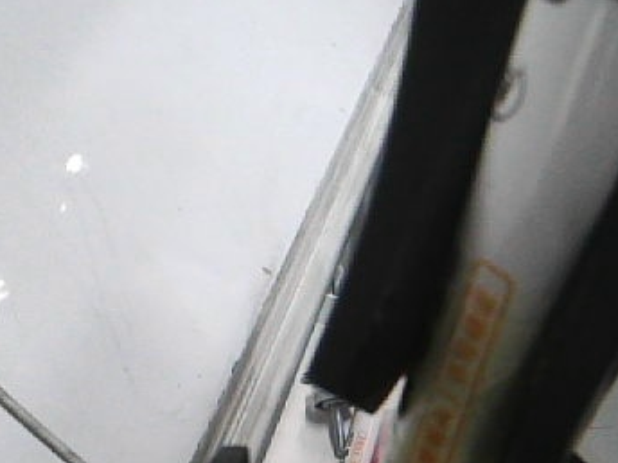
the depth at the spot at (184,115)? About 12.7 inches
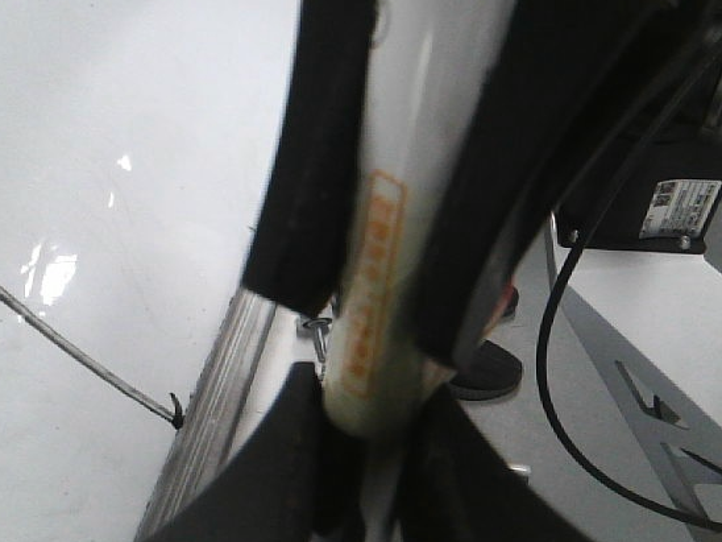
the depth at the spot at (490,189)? About 3.2 inches
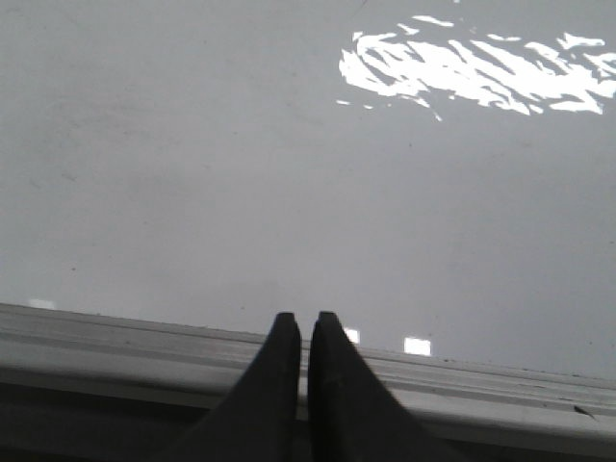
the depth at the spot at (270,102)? About 7.0 inches
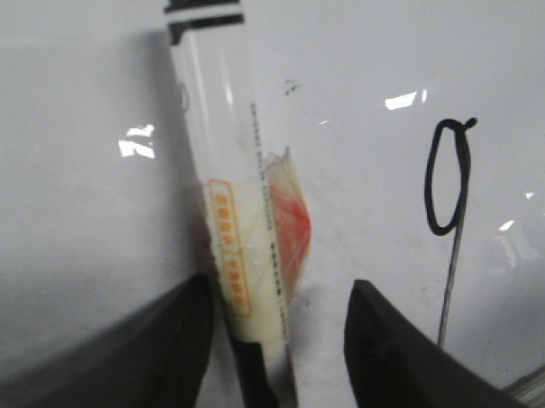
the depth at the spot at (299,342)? About 4.7 inches
